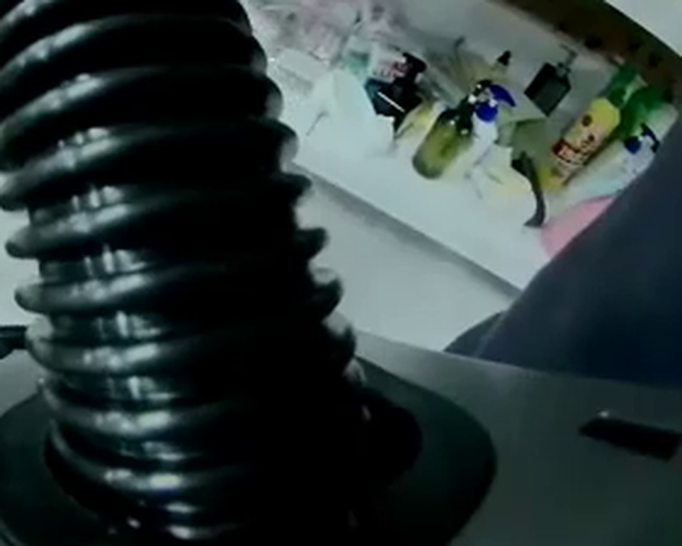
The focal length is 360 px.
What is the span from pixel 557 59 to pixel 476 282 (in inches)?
24.09

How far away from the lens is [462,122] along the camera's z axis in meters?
0.538

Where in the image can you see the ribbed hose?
(122, 132)

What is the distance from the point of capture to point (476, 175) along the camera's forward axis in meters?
0.636

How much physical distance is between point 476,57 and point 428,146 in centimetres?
49.8

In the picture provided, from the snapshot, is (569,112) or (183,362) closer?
(183,362)

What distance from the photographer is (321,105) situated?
582 mm

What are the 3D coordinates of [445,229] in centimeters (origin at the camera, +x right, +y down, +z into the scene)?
(17.3, -6.6, 63.1)

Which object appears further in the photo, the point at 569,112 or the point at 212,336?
the point at 569,112

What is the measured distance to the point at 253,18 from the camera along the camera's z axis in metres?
0.555

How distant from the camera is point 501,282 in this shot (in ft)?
2.789

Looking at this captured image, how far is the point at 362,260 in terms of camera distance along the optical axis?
0.745 meters

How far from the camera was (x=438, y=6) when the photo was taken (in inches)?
32.59

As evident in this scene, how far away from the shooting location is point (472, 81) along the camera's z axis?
805 millimetres

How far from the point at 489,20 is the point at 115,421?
110.5 cm

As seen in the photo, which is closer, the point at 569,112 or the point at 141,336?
the point at 141,336

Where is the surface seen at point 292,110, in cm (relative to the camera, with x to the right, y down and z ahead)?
(-7.4, -27.4, 58.7)

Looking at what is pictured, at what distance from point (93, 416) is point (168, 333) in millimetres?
24
